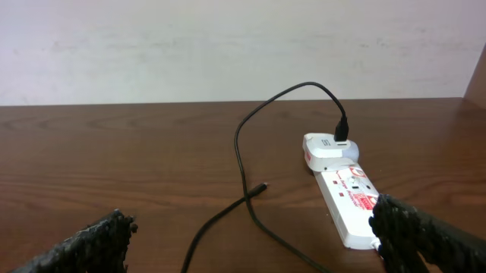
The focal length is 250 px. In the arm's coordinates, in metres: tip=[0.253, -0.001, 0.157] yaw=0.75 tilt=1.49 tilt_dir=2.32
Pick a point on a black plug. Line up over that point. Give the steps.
Black plug: pixel (342, 132)
Going straight down, the gripper lands: below the image
Offset right in the image: about 0.139 m
Offset up in the image: about 0.233 m
Image right, in the arm's axes = (cos(yaw), sin(yaw)) = (cos(0.75), sin(0.75)) = (0.732, 0.682)
Image up, in the arm's axes = (-sin(yaw), cos(yaw)) = (-0.682, 0.732)
Move = offset right * image right + offset up * image up = 0.139 * (0.732, 0.682) + 0.233 * (-0.682, 0.732) = (-0.057, 0.265) m
New position = tip + move = (0.253, -0.001) + (-0.057, 0.265) = (0.196, 0.264) m
Length of the move = sqrt((-0.057)^2 + 0.265^2) = 0.271 m
Lined up before moving (within 0.02 m)? 0.271 >= 0.02, so no
